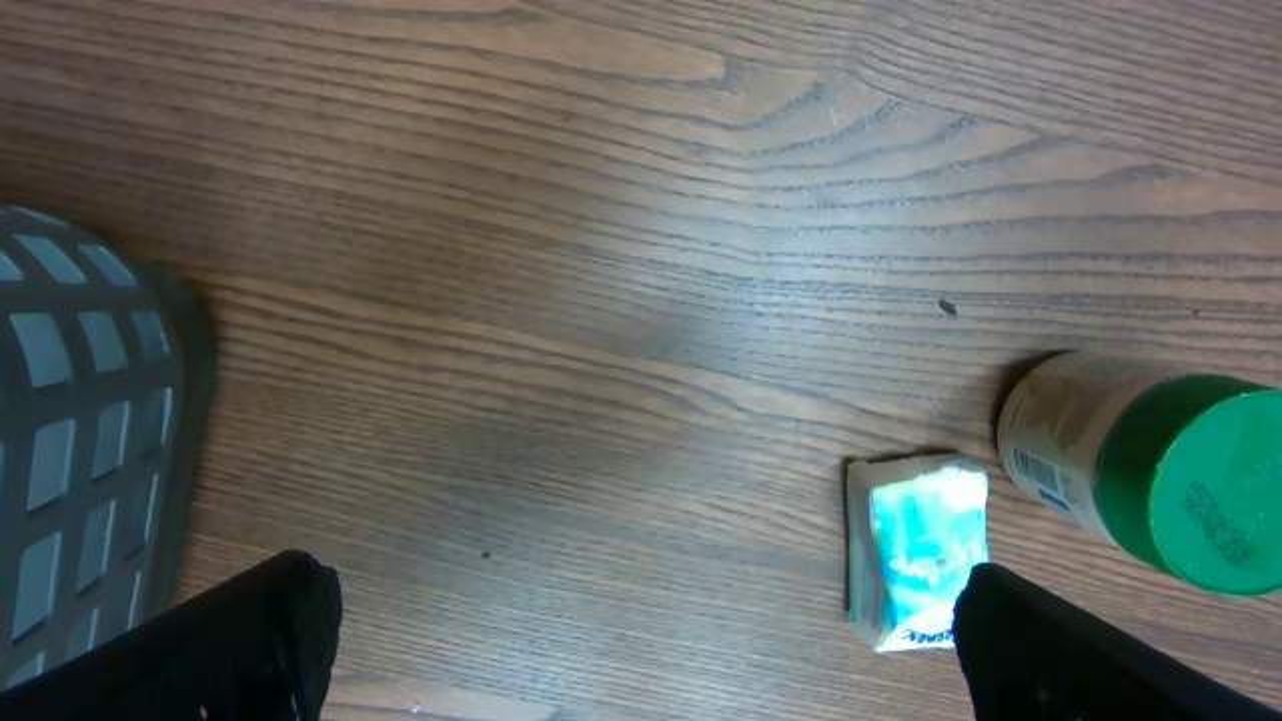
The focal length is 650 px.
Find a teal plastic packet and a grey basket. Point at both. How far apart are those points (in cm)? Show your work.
Teal plastic packet: at (914, 497), depth ≈ 24.9 cm
Grey basket: at (91, 341), depth ≈ 17.8 cm
Difference in the image plane ≈ 26.3 cm
Depth difference = 24.9 - 17.8 = 7.1 cm
Total distance = √(difference in the image plane² + depth difference²) = √(26.3² + 7.1²) = 27.2 cm
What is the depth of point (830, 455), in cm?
27.5
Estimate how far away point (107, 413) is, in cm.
18.5
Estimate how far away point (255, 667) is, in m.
0.079
